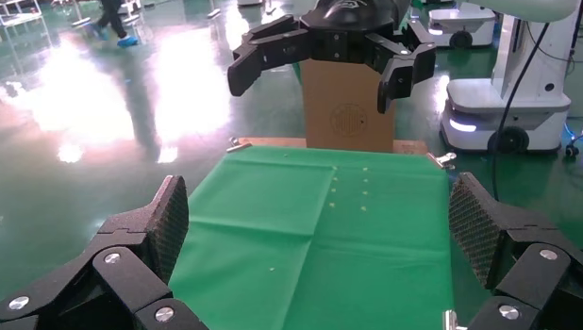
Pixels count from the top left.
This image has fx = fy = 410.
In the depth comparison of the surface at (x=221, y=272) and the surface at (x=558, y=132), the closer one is the surface at (x=221, y=272).
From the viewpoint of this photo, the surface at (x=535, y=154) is 2.17 meters away.
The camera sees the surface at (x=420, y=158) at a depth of 1.09 meters.
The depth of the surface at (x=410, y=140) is 2.42 meters.
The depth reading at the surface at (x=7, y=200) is 2.21 meters.
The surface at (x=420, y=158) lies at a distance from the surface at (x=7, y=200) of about 2.20 meters.
